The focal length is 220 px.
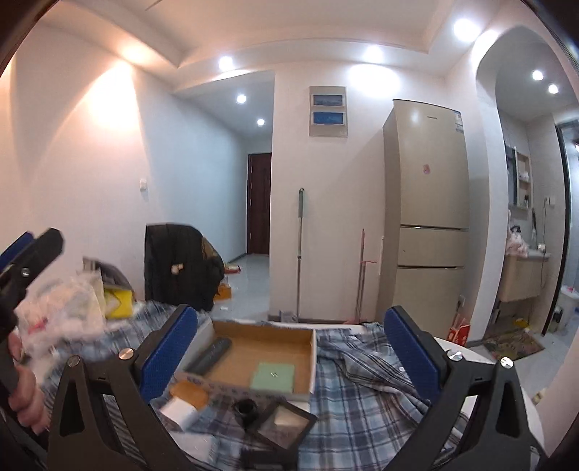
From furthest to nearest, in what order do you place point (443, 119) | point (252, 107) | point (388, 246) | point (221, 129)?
point (221, 129) > point (252, 107) > point (388, 246) > point (443, 119)

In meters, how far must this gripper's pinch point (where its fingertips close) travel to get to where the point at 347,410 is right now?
0.28

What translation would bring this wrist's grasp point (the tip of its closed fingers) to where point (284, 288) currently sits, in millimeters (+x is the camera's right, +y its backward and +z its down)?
(-35, -1780, 363)

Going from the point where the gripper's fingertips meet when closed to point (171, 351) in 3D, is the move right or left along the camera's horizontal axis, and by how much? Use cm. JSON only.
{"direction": "left", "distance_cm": 4.9}

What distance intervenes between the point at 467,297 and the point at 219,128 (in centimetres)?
395.9

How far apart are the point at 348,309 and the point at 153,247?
1657 millimetres

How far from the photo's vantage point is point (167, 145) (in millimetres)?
2080

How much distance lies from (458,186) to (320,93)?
136.3 cm

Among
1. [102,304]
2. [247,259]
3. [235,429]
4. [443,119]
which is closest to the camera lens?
[235,429]

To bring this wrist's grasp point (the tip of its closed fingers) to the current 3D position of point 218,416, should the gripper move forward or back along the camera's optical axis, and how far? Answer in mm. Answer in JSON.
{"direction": "forward", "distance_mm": 114}

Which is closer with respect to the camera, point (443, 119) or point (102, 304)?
point (102, 304)

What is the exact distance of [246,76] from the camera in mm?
1808

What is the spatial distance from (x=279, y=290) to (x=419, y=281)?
1163 millimetres

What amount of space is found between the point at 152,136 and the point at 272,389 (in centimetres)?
245.9

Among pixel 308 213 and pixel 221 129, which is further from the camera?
pixel 221 129

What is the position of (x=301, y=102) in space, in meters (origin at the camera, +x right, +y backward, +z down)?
(0.118, -1.685, -1.227)

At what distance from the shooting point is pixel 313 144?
1.73 metres

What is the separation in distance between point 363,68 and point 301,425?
2366 millimetres

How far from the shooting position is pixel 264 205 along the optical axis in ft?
15.03

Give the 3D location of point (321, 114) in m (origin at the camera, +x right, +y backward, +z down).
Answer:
(0.282, -1.666, -1.088)

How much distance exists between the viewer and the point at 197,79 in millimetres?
1820

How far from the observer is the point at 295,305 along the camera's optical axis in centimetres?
191.0

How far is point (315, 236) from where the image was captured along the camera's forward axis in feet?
5.95

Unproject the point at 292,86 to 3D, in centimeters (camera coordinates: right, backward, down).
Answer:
(4.0, -167.5, -142.2)

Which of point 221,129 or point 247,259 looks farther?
point 247,259

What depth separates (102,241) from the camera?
4.512 ft

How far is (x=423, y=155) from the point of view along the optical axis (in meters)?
1.12
